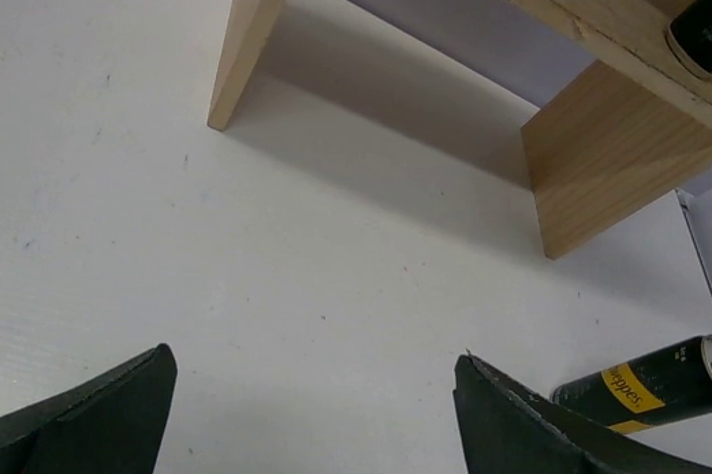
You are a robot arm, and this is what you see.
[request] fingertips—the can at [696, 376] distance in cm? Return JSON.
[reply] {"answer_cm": 35.5}
